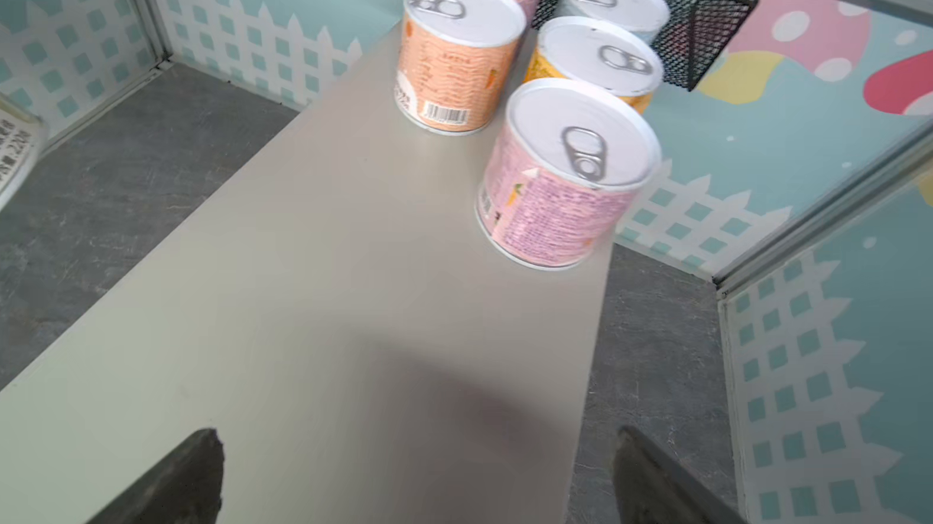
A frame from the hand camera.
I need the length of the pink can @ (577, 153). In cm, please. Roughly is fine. 10 centimeters.
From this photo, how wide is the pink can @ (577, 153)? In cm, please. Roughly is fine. About 7 centimeters, judging by the image.
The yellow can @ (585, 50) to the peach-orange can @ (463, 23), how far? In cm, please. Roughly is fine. Just about 7 centimeters.
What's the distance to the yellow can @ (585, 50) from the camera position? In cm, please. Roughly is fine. Roughly 24 centimeters from the viewpoint.
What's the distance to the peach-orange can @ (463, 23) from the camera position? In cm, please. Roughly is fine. I'd estimate 23 centimeters.
